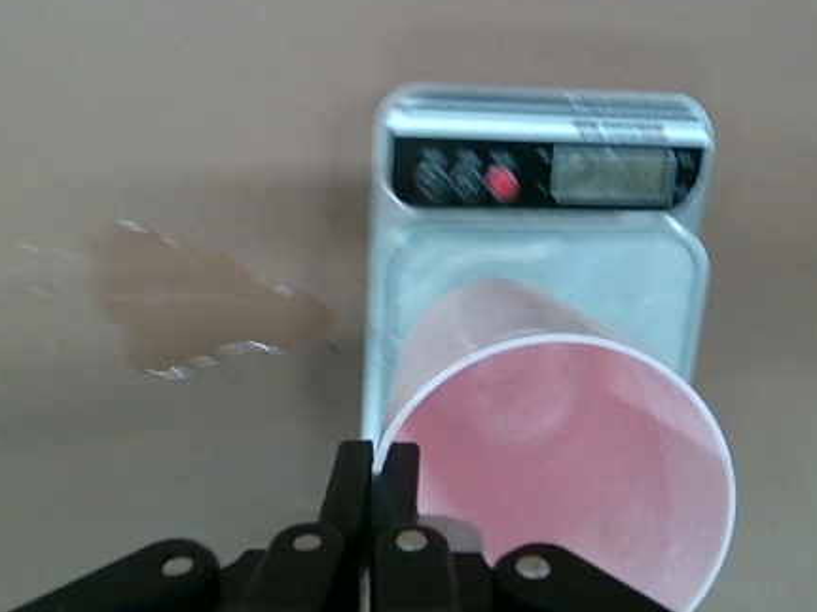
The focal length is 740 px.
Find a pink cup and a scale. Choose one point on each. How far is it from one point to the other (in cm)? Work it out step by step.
Pink cup: pixel (558, 438), depth: about 22.5 cm
Scale: pixel (562, 192), depth: about 31.3 cm
Difference across the image: about 8.0 cm
Depth difference = 31.3 - 22.5 = 8.8 cm
Total distance = sqrt(difference across the image^2 + depth difference^2) = sqrt(8.0^2 + 8.8^2) = 11.9 cm
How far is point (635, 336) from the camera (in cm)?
32.5
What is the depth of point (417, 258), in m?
0.304
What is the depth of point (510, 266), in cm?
30.5
